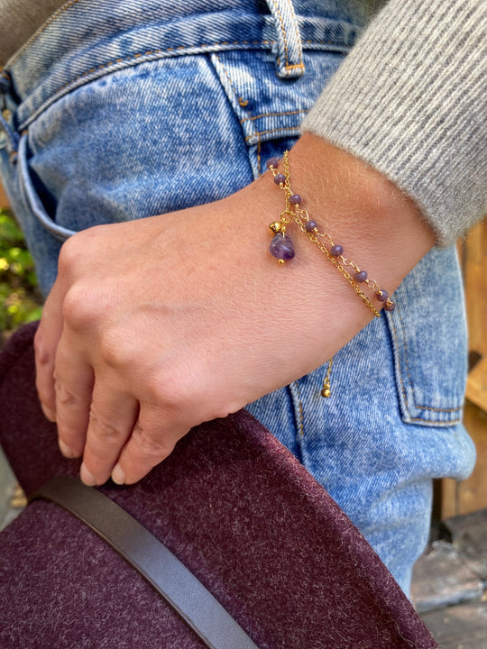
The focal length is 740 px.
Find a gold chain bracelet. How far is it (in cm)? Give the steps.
Pixel: (319, 239)
Edge pixels: (267, 161), (379, 316)
Span in the image = √((379 − 267)² + (316 − 161)²) = 191 px
Real span ≈ 6.0 cm
Distance from the camera = focal length × real span / span in the image = 740 × 6.0 / 191 = 23.2 cm
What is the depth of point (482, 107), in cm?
21.2
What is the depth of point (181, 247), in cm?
23.9
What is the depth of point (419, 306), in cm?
27.6
